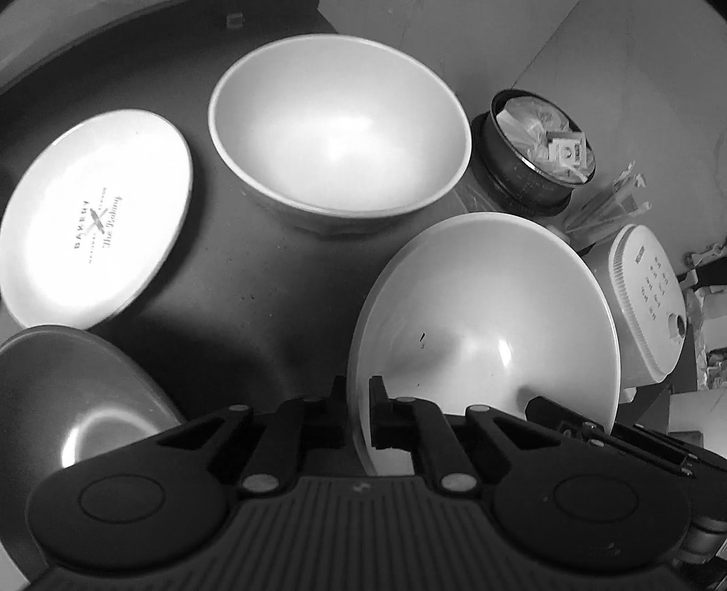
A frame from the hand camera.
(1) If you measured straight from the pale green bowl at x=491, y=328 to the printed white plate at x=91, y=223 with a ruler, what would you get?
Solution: ~281 millimetres.
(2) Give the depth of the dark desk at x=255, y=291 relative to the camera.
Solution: ~208 millimetres.
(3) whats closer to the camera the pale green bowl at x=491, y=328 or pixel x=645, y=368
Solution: The pale green bowl at x=491, y=328.
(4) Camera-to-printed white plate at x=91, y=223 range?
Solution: ~185 millimetres.
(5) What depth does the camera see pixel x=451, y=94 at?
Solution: ~186 millimetres.
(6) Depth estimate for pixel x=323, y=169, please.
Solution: ~237 millimetres.
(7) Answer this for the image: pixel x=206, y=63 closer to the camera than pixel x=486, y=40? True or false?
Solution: True.
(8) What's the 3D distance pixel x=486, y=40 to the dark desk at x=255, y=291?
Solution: ~638 millimetres.
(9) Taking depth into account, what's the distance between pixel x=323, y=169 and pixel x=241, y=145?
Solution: ~71 millimetres.
